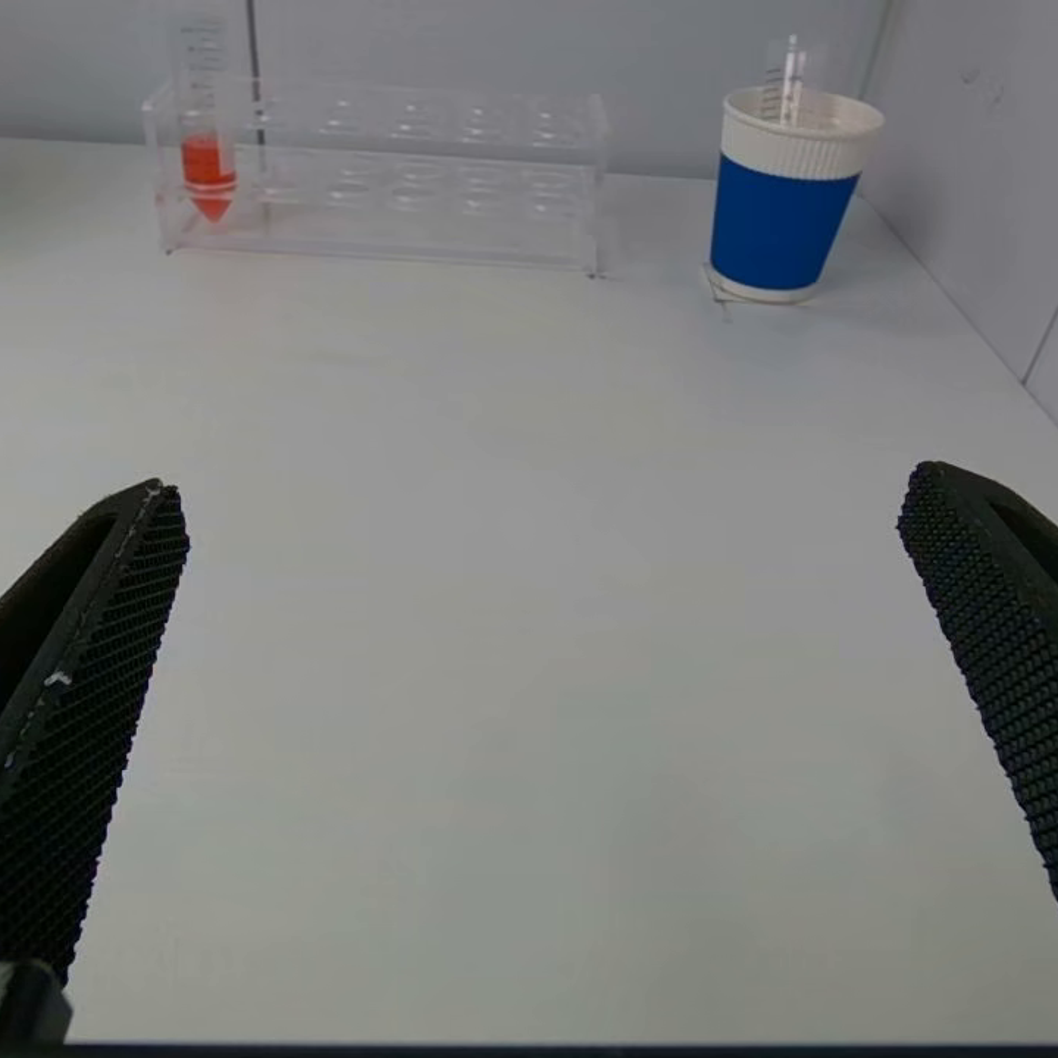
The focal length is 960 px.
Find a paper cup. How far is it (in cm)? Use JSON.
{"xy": [792, 166], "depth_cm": 45.0}
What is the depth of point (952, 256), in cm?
52.2
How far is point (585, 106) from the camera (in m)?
0.573
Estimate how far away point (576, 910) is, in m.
0.229
